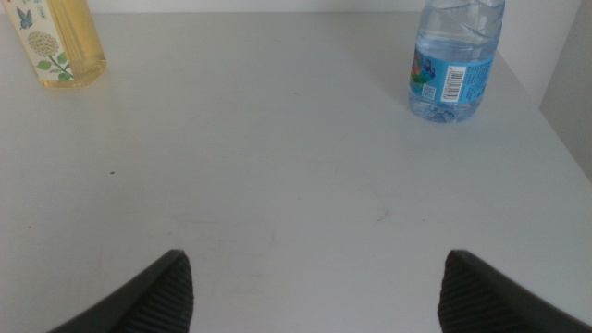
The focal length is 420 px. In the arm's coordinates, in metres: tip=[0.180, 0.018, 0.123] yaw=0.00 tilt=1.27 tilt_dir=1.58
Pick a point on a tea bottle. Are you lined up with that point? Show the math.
Tea bottle: pixel (56, 42)
Where the gripper would land, going straight down: below the image
Offset right in the image ≈ -0.242 m
Offset up in the image ≈ 0.318 m
Image right, in the arm's axes = (cos(yaw), sin(yaw)) = (cos(0.00), sin(0.00)) = (1.000, 0.000)
Image up, in the arm's axes = (-sin(yaw), cos(yaw)) = (0.000, 1.000)
Move = offset right · image right + offset up · image up = -0.242 · (1.000, 0.000) + 0.318 · (0.000, 1.000) = (-0.242, 0.318) m
New position = tip + move = (0.180, 0.018) + (-0.242, 0.318) = (-0.062, 0.336) m
Length of the move = √((-0.242)² + 0.318²) = 0.400 m
Lined up (within 0.02 m)? 0.400 ≥ 0.02, so no
